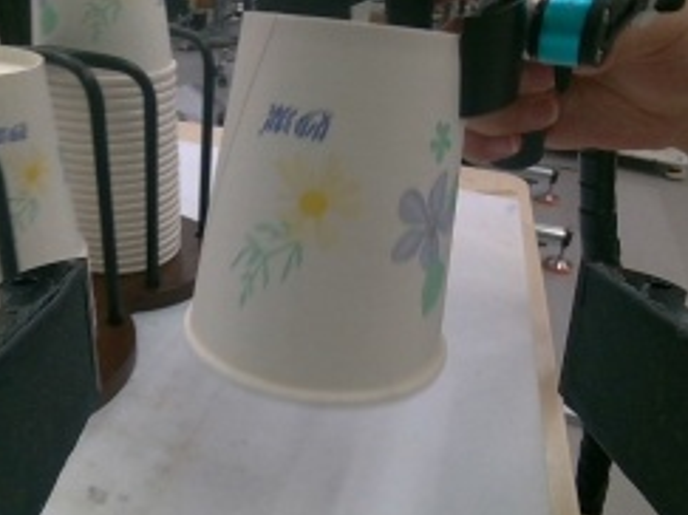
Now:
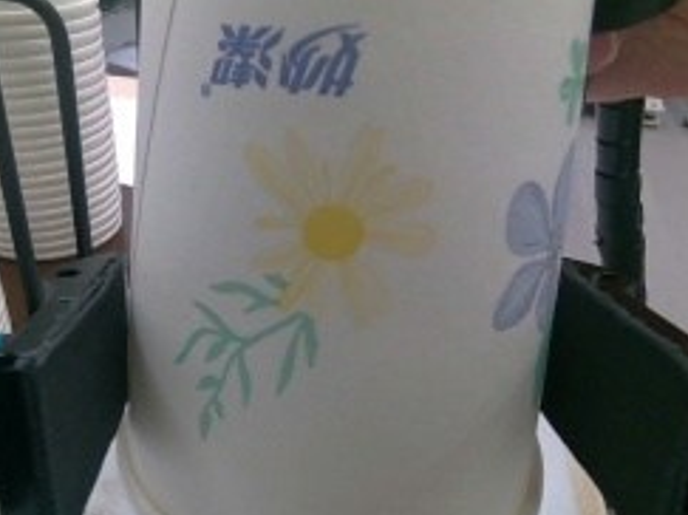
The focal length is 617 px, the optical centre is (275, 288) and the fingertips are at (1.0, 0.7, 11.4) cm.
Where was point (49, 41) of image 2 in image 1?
[142, 99]
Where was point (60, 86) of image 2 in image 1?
[147, 134]
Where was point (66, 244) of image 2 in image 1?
[140, 261]
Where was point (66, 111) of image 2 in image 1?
[149, 154]
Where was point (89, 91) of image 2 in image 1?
[165, 139]
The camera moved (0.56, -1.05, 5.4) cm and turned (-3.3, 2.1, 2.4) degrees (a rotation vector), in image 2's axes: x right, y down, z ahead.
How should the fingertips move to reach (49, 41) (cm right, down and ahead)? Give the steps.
In image 1: (142, 99)
Lens distortion: small
Corrected for the turn = (142, 99) rotated by (3.3, -2.1, -2.4) degrees = (106, 64)
Shift in x = 106 - 49 = 57 px
Pixels from centre = 106 - 275 = -169 px
Depth = (focal length * move right - pixels from centre * move ahead) / shift = (617 * 0.56 - (-169) * 5.4) / 57 = (345.52 - (-912.6)) / 57 = 1258.12 / 57 = 22.1 cm
Right of the camera ≈ -8.1 cm
Down from the camera ≈ -9.0 cm
Offset = (right, down, depth) - fingertips = (-8.1, -9.0, 22.1) - (1.0, 0.7, 11.4) = (-9.1, -9.7, 10.7) cm
Between the fingers? no
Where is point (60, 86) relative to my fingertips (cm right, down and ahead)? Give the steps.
In image 1: (147, 134)
Lens distortion: small
Corrected for the turn = (147, 134) rotated by (3.3, -2.1, -2.4) degrees = (114, 100)
Shift in x = 114 - 60 = 54 px
Pixels from centre = 114 - 275 = -161 px
Depth = (focal length * move right - pixels from centre * move ahead) / shift = (617 * 0.56 - (-161) * 5.4) / 54 = (345.52 - (-869.4)) / 54 = 1214.92 / 54 = 22.5 cm
Right of the camera = (x - centre x) * depth / focal length = (60 - 275) * 22.5 / 617 = -7.8 cm
Down from the camera = (y - centre y) * depth / focal length = (86 - 288) * 22.5 / 617 = -7.4 cm
Offset = (right, down, depth) - fingertips = (-7.8, -7.4, 22.5) - (1.0, 0.7, 11.4) = (-8.8, -8.1, 11.1) cm
Between the fingers? no
